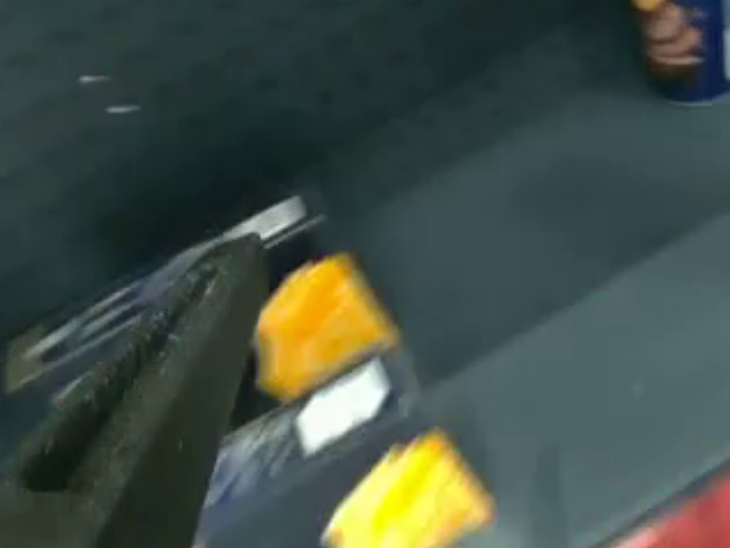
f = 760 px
Which object lies further away from the lens, pixel (x=127, y=24) or pixel (x=277, y=123)? Reply in plain English. Looking at pixel (x=127, y=24) and pixel (x=277, y=123), the one further back is pixel (x=277, y=123).
Which object lies further away from the lens, pixel (x=378, y=542) or pixel (x=143, y=203)? Reply in plain English. Looking at pixel (x=378, y=542) and pixel (x=143, y=203), the one further back is pixel (x=143, y=203).
Depth to pixel (x=639, y=314), please. Reply in plain English. Along the camera's viewing axis, pixel (x=639, y=314) is 376 millimetres out.
what depth is pixel (x=599, y=390) at
Reply in plain English. Pixel (x=599, y=390) is at a depth of 357 millimetres.
what is distance of pixel (x=648, y=254) to the camera
Reply in plain English. The distance between the lens and pixel (x=648, y=254) is 398 millimetres.
Estimate, in the real 3D scene, the distance from pixel (x=599, y=390) to pixel (x=127, y=24). Reply in plain English. Measured in 3D, the distance from pixel (x=599, y=390) to pixel (x=127, y=24) is 290 millimetres.
